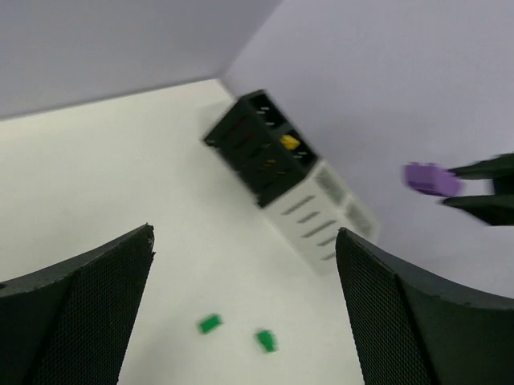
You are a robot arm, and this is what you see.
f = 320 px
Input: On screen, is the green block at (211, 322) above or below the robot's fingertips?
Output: below
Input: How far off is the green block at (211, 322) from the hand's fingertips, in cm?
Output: 33.4
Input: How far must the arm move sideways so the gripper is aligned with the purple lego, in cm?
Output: right: 15.9
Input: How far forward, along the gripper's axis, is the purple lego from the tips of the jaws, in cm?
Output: 10.8
